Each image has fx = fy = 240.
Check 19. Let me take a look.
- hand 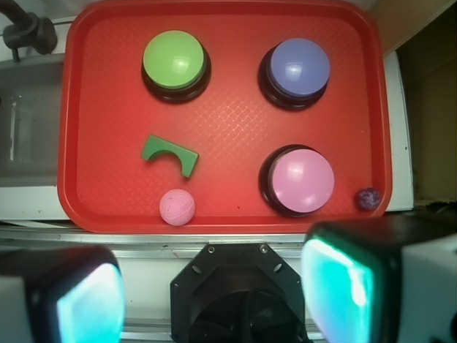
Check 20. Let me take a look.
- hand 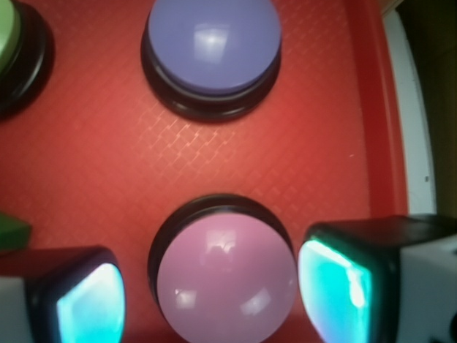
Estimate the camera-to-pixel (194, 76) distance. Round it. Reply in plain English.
That's 12 cm.
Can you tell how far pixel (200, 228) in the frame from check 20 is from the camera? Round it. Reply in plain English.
Approximately 11 cm.
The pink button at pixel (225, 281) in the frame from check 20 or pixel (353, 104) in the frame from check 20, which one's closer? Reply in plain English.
the pink button at pixel (225, 281) in the frame from check 20
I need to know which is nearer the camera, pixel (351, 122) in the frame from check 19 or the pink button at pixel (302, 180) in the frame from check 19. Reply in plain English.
Looks like the pink button at pixel (302, 180) in the frame from check 19.
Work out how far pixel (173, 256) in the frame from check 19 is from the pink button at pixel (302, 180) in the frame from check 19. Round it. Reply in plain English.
Approximately 17 cm.
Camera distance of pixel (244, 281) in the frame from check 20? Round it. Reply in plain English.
Depth: 11 cm.
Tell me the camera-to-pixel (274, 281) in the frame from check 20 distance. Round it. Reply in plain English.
Maybe 12 cm.
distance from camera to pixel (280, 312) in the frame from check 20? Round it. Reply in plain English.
I'd say 12 cm.
